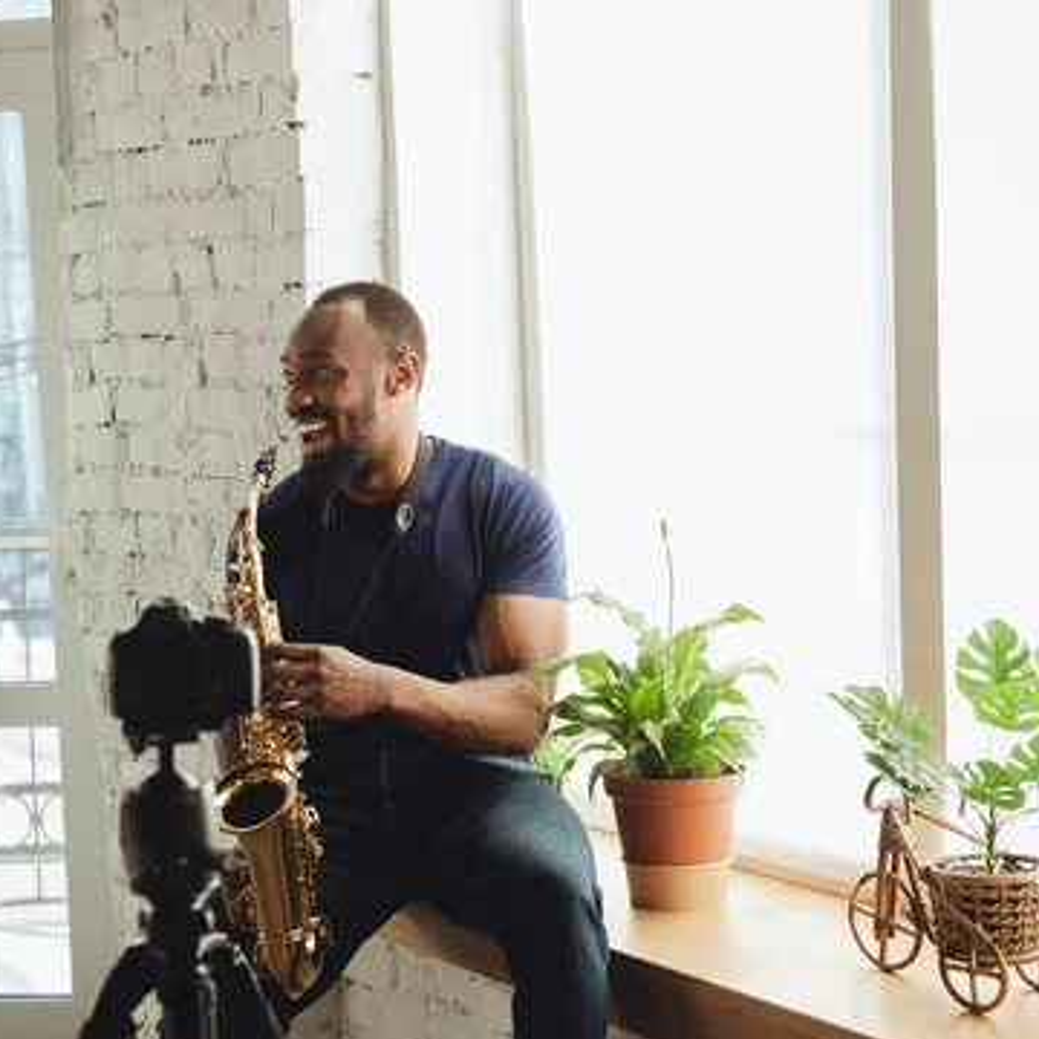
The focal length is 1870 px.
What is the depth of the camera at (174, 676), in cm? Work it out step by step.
Endpoints: (172, 599), (172, 744)
Real size ≈ 10.8 cm
Apparent size = 744 − 599 = 145 px
Distance from the camera = focal length × real size / apparent size = 1870 × 10.8 / 145 = 139.3 cm
